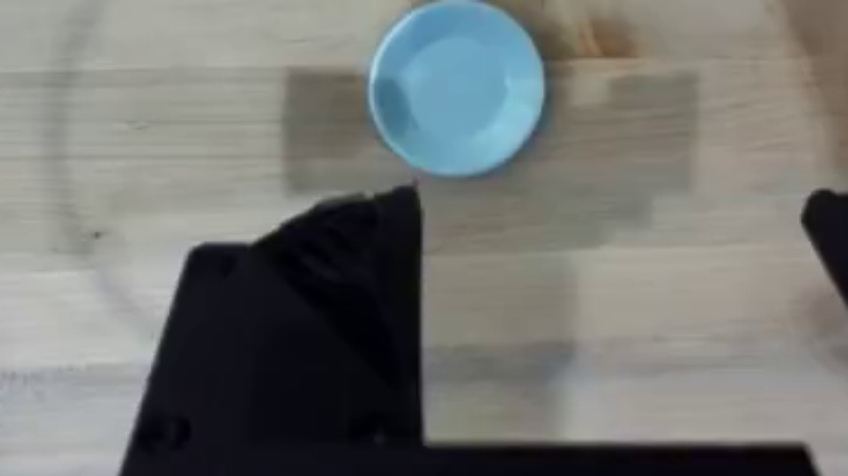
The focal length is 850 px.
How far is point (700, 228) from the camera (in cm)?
41.2
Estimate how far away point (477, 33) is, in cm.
38.1
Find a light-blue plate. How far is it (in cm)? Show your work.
Position in the image: (458, 89)
Edges: (365, 89), (547, 89)
Size in pixels = 547 - 365 = 182 px
Actual size ≈ 8.2 cm
Depth = focal length · actual size / size in pixels = 850 · 8.2 / 182 = 38.3 cm
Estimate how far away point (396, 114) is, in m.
0.384
